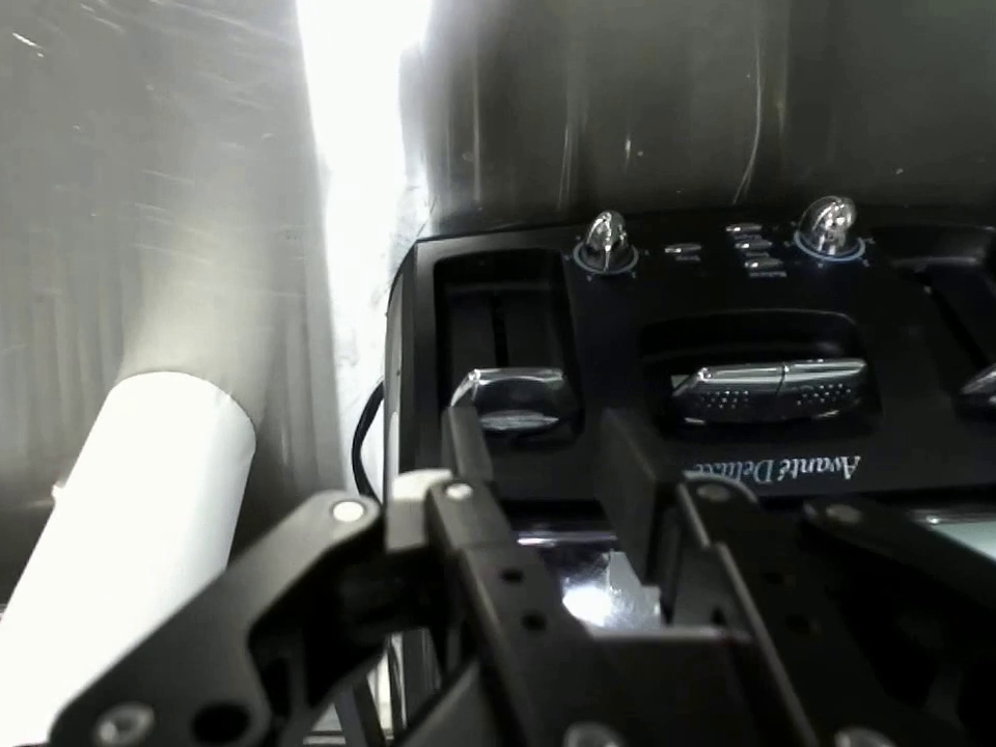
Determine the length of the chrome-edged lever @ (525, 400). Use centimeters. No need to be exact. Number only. 5
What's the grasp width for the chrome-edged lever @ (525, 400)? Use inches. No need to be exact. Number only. 1
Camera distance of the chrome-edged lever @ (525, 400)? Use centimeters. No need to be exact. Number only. 28
